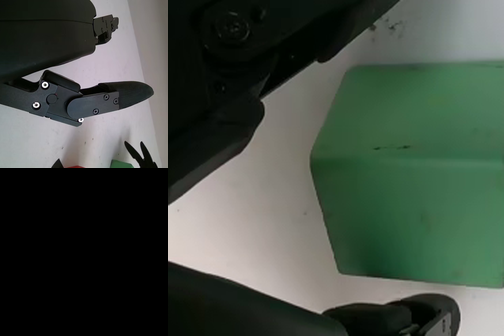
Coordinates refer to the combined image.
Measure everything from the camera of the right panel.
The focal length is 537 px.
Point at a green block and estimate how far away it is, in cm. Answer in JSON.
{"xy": [420, 170], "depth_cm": 13.4}
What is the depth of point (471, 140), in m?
0.132
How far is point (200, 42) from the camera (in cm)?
8.7
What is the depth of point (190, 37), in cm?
8.6
